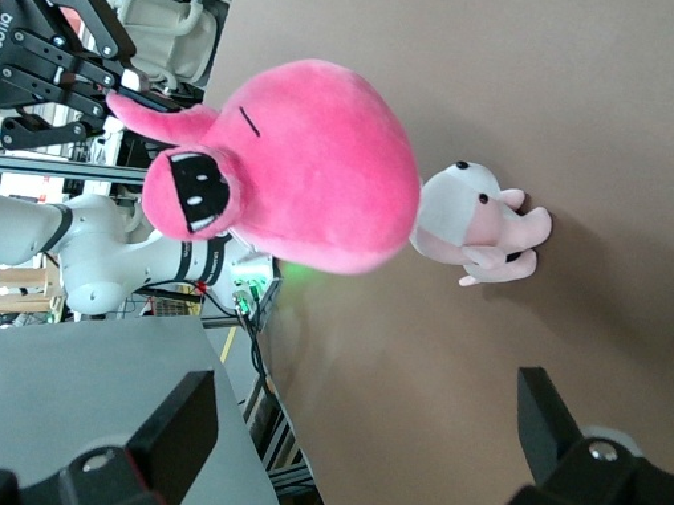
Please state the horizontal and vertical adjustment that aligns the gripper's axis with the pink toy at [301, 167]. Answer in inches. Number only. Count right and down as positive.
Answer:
-1.2, -2.5
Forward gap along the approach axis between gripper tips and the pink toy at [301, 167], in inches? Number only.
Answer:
2.4
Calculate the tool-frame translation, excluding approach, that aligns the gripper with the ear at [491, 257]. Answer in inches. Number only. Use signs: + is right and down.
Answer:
+4.1, +2.0
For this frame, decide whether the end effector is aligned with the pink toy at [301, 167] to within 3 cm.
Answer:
no
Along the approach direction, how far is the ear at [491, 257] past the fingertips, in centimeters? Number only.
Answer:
35.1
